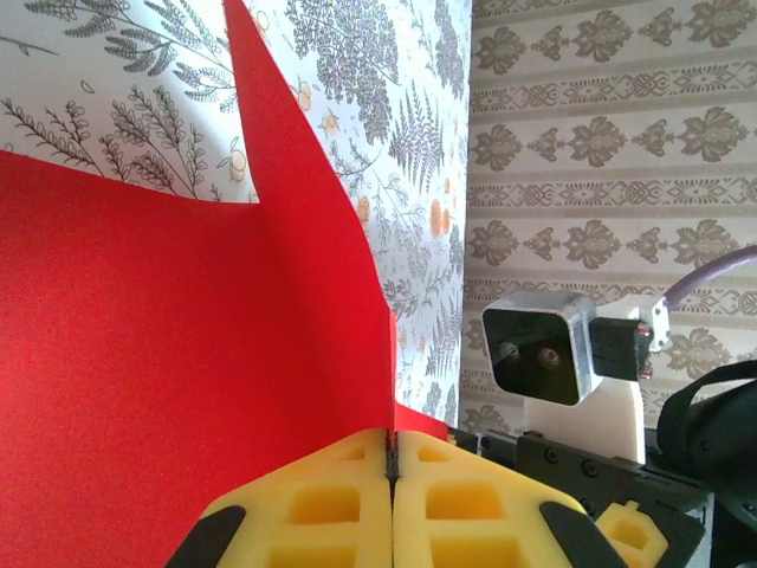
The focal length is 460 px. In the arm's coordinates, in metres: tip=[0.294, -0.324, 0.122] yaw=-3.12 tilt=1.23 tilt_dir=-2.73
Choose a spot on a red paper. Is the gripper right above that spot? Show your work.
Red paper: at (179, 356)
Spot straight below the gripper: (64, 399)
Gap right in the image ~ 0.039 m
Gap up in the image ~ 0.004 m
Image right, in the arm's axes = (cos(yaw), sin(yaw)) = (cos(-3.12), sin(-3.12)) = (-1.000, -0.022)
Image up, in the arm's axes = (-sin(yaw), cos(yaw)) = (0.022, -1.000)
Move = gap right * image right + gap up * image up = 0.039 * (-1.000, -0.022) + 0.004 * (0.022, -1.000) = (-0.039, -0.005) m
Target = tip + move = (0.294, -0.324) + (-0.039, -0.005) = (0.255, -0.329) m
Length of the move = sqrt((-0.039)**2 + (-0.005)**2) = 0.039 m
Lined up (within 0.02 m)? 0.039 >= 0.02, so no
